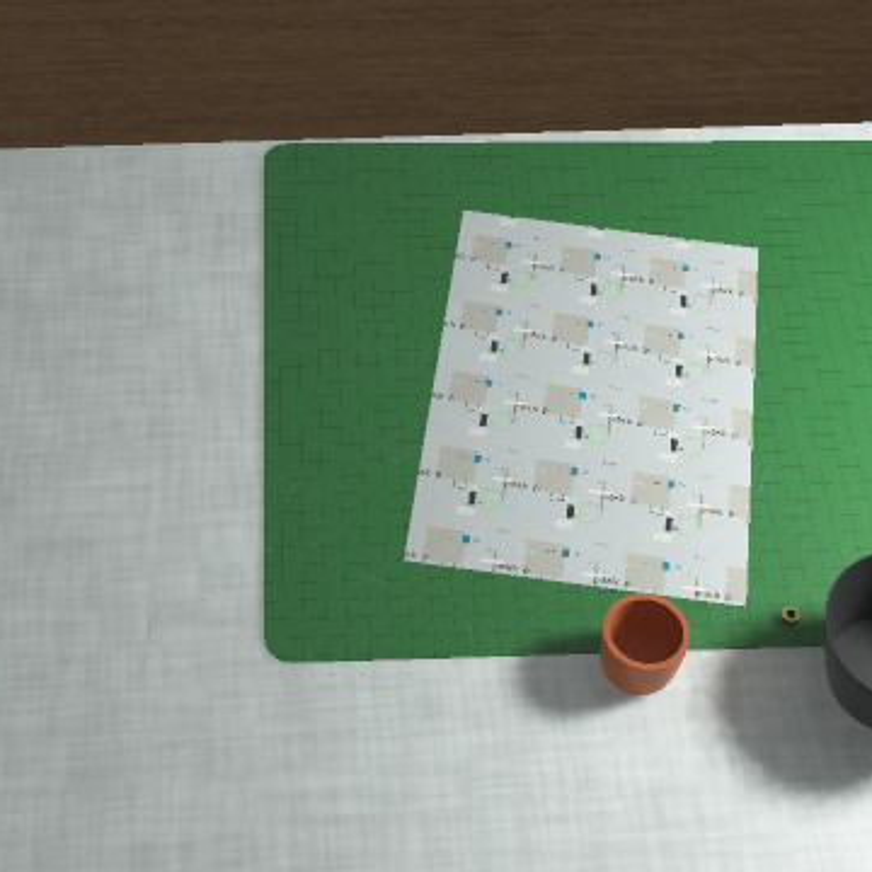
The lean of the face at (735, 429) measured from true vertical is 90 deg.
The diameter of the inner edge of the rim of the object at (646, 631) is 4cm.
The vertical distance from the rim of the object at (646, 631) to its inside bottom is 3cm.
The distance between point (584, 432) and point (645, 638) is 16cm.
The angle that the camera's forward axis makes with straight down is 37 deg.
